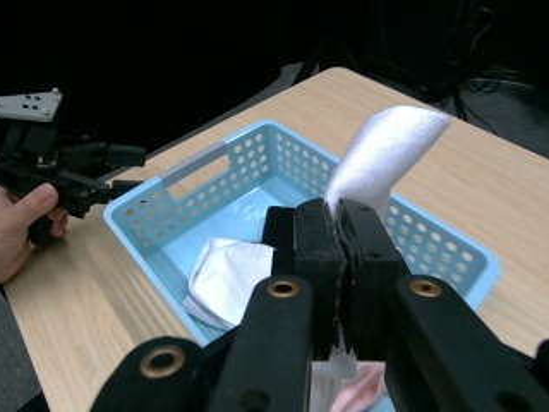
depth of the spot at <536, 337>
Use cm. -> Estimated at 31.7 centimetres.
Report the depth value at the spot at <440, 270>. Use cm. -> 33.2 centimetres.
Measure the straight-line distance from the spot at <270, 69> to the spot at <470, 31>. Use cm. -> Roughly 86.1 centimetres.
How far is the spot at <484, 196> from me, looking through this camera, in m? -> 0.433 metres or so.
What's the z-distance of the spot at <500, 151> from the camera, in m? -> Close to 0.485 metres.
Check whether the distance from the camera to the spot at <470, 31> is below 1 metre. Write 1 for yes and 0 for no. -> 0
